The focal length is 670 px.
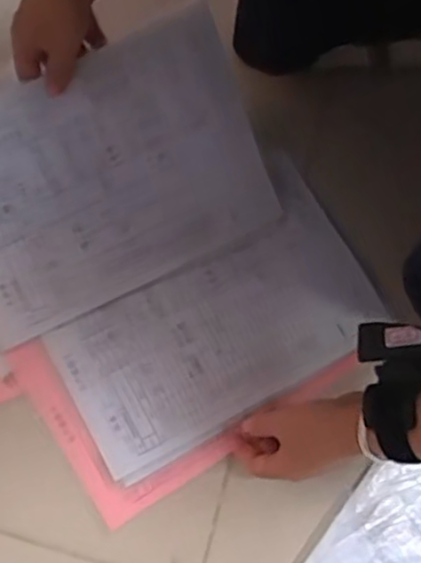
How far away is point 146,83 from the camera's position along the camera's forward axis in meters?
0.602

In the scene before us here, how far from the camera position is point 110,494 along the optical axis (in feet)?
1.900

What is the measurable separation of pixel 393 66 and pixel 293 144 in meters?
0.118

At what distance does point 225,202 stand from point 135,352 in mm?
165

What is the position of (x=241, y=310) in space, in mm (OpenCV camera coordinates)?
(28, 28, 631)

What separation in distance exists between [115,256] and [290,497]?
10.64 inches

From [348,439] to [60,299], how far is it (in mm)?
285

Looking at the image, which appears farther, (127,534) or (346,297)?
(346,297)

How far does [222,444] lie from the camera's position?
0.594m

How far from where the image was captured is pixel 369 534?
581 mm

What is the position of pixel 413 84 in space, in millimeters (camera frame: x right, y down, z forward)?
(194, -187, 683)

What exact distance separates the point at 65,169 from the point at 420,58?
0.355 meters

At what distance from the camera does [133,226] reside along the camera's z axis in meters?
0.627

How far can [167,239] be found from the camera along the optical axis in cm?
63.1

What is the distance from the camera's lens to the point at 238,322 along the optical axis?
0.627m

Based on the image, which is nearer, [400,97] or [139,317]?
[139,317]

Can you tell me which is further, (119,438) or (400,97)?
(400,97)

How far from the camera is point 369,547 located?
57.9 centimetres

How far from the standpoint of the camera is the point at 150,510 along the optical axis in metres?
0.579

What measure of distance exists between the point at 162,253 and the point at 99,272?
0.062m

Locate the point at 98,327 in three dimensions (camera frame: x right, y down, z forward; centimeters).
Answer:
(-10.5, 4.3, 60.9)
